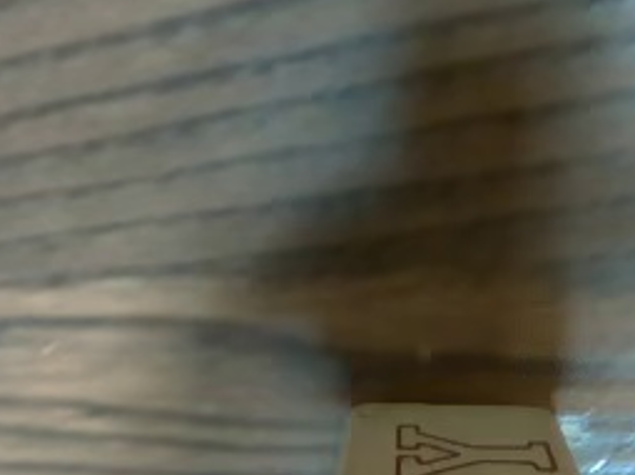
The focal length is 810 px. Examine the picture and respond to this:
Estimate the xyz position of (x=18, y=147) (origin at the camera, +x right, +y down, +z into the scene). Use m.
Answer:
(-0.042, -0.013, 0.122)

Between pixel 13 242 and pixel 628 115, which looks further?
pixel 13 242

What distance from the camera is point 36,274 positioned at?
126 mm

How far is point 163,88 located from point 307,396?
48 millimetres

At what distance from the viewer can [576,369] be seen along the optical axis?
111 mm

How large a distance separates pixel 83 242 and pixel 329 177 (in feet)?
0.12

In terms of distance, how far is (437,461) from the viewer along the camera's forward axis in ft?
0.31

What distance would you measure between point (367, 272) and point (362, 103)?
2.4 centimetres

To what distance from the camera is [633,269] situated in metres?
0.11

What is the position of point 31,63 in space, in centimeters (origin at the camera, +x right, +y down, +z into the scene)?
(-3.9, -2.4, 11.8)

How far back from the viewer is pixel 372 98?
0.11 m

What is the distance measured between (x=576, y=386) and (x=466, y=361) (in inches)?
0.64

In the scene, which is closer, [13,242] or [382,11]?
[382,11]

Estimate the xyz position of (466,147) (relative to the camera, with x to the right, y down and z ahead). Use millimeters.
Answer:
(20, -12, 107)

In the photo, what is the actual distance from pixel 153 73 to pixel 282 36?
0.02 meters

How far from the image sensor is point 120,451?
13.1cm

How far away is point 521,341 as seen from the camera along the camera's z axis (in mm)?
112

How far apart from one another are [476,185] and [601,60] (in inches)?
0.90

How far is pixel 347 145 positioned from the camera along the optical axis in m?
0.11

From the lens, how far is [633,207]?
0.10 metres
